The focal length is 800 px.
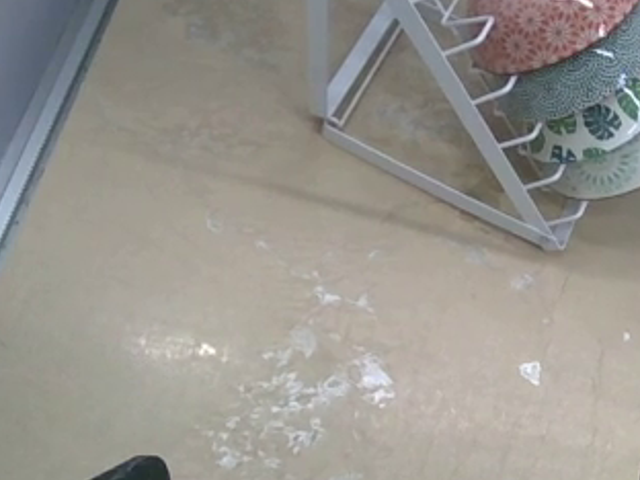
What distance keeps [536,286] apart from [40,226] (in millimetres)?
329

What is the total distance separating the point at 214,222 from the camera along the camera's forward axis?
545mm

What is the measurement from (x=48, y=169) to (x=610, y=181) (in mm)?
366

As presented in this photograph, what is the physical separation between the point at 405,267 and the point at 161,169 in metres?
0.174

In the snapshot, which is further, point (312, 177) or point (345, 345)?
point (312, 177)

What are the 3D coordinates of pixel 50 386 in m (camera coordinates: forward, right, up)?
(0.474, -0.152, -0.084)

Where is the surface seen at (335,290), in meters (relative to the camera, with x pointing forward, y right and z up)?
(0.534, 0.011, -0.034)

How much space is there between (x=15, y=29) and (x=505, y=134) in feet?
1.067

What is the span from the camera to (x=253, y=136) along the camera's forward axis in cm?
58.5

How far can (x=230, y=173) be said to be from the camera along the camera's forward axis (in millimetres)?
566

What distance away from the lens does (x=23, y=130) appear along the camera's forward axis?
573mm

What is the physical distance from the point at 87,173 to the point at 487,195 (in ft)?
0.900

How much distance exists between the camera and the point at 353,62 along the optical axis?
0.614 metres

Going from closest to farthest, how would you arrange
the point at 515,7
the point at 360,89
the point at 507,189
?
the point at 515,7
the point at 507,189
the point at 360,89

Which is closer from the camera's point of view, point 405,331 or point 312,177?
point 405,331

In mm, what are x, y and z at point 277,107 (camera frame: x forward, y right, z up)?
(601, -28, 94)

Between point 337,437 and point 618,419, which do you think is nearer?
point 337,437

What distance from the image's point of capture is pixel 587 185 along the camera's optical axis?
53.3 cm

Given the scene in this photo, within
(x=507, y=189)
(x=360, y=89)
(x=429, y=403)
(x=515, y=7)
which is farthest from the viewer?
(x=360, y=89)

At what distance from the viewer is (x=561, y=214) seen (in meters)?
0.582

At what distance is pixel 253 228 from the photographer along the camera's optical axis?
0.548 meters

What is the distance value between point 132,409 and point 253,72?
266 mm

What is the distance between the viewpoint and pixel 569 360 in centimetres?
53.5
